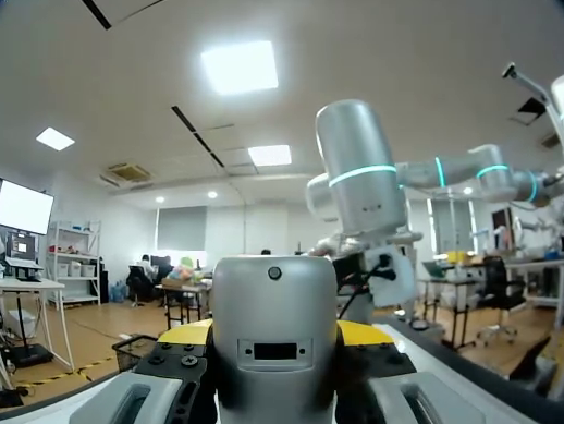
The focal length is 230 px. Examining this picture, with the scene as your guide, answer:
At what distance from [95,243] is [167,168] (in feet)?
7.956

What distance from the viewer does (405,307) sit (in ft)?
6.629

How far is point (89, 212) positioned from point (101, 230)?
0.519m

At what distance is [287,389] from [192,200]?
541.9 centimetres

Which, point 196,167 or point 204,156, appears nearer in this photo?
point 204,156

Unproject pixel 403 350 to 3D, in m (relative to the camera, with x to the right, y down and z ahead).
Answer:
(0.281, 0.313, 0.405)

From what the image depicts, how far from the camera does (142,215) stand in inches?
205.18

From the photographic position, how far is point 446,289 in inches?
117.29

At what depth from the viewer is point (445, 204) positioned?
4191 mm

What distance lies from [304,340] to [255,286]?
2.6cm

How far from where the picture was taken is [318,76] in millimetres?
1943

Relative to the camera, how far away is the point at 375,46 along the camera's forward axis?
1.484m

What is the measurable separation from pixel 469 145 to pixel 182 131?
4.394 m

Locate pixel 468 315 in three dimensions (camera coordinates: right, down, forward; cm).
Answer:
(224.0, 119.1, 186.3)

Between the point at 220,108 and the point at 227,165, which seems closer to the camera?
the point at 220,108

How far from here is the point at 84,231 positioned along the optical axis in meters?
3.318

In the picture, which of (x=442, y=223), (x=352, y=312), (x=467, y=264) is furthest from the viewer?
(x=442, y=223)

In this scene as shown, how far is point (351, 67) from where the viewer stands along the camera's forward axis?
1779mm

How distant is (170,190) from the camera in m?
4.440

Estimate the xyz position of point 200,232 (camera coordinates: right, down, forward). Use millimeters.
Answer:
(-1861, 464, 5060)

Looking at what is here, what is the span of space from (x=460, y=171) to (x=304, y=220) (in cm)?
451.8

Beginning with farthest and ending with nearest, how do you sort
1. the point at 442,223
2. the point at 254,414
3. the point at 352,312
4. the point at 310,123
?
the point at 442,223 → the point at 310,123 → the point at 352,312 → the point at 254,414
